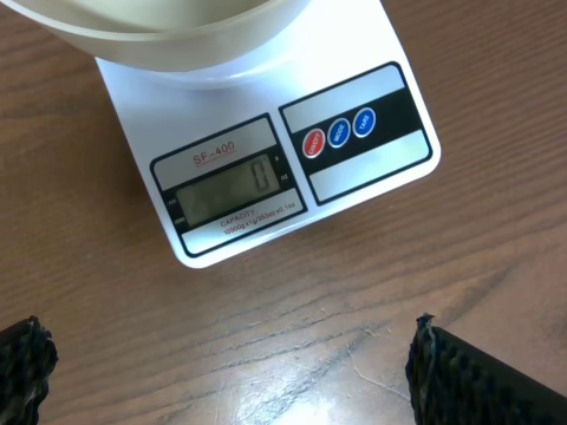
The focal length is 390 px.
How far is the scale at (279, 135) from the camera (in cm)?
20.2
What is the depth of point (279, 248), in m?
0.214
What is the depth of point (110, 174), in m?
0.220
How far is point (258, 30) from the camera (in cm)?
13.1
